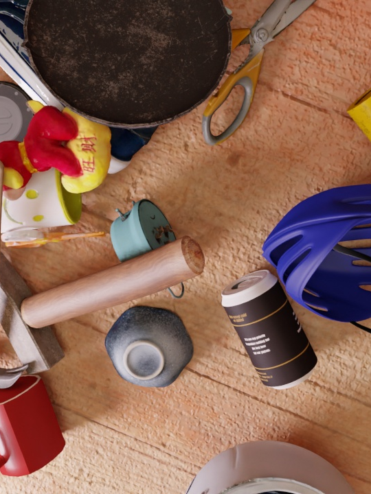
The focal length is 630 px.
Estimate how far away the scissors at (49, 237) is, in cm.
74.5
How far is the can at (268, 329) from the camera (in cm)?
74.0
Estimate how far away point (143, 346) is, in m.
0.747
